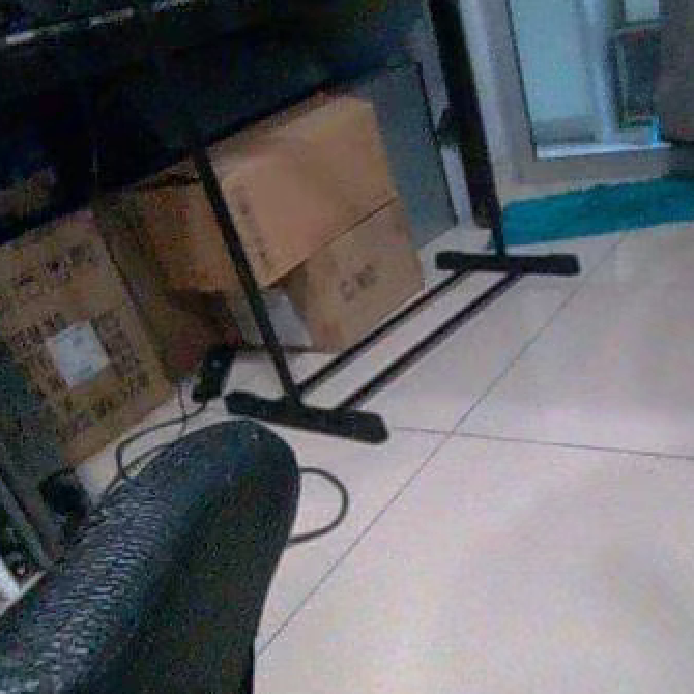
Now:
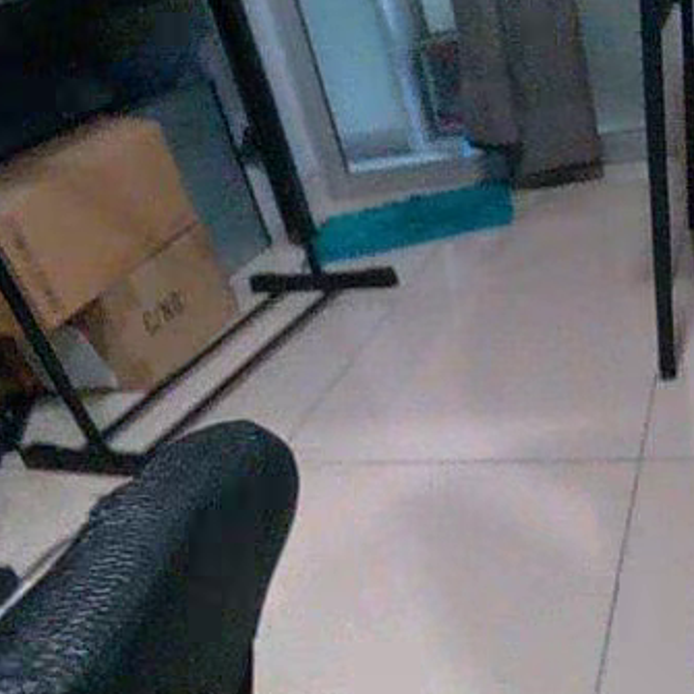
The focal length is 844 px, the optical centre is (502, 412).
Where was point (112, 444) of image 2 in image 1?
[305, 399]
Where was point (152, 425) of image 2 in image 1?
[338, 386]
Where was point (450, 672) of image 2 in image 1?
[615, 652]
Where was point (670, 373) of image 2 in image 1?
out of view
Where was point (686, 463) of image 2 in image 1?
out of view
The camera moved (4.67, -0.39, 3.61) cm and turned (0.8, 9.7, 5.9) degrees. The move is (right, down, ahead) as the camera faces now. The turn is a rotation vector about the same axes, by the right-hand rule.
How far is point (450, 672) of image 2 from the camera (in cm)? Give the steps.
Same point in image 1: (615, 652)
Lens distortion: small
Corrected for the turn = (615, 652) rotated by (-0.8, -9.7, -5.9) degrees = (496, 657)
Parallax in x = 496 - 450 = 46 px
Pixels from centre = 496 - 502 = -6 px
Depth = (focal length · move right - pixels from centre · move ahead) / parallax = (844 · 4.67 - (-6) · 3.61) / 46 = (3941.48 - (-21.66)) / 46 = 3963.14 / 46 = 86.2 cm
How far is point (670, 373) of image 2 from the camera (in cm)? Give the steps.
Same point in image 1: out of view, so can't triangulate
Depth ≈ 121.6 cm
